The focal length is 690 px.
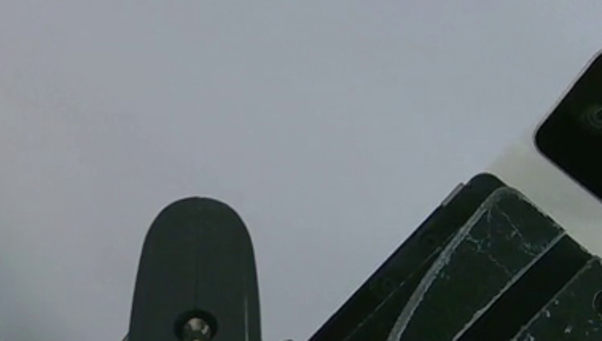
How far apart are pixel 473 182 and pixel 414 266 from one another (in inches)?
1.20

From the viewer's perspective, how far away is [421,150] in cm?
83.2

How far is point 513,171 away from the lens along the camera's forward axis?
22.8 centimetres

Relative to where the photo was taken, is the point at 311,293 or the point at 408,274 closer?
the point at 408,274

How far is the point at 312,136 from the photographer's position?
0.82m

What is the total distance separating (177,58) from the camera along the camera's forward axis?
79.5 cm

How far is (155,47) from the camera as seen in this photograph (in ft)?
2.59

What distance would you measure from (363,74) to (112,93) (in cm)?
28.8

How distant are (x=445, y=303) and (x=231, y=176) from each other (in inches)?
25.19

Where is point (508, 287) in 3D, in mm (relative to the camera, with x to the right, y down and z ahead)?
(56, 33, 197)

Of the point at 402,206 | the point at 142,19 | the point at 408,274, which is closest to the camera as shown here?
the point at 408,274

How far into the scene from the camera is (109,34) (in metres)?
0.78

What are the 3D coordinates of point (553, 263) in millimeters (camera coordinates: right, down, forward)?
(69, 26, 201)

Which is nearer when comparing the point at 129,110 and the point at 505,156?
the point at 505,156

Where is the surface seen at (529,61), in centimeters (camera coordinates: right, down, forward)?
(24.7, -11.7, 82.4)

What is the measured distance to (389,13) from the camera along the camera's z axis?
80.4 centimetres

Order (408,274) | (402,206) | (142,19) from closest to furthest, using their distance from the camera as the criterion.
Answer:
1. (408,274)
2. (142,19)
3. (402,206)

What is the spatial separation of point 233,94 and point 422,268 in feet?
2.03

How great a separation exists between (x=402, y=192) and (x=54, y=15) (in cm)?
45.1

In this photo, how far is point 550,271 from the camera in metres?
0.20

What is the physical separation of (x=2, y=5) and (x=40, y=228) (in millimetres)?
265

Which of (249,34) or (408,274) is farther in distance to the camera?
(249,34)

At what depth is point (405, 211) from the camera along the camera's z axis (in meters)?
0.84
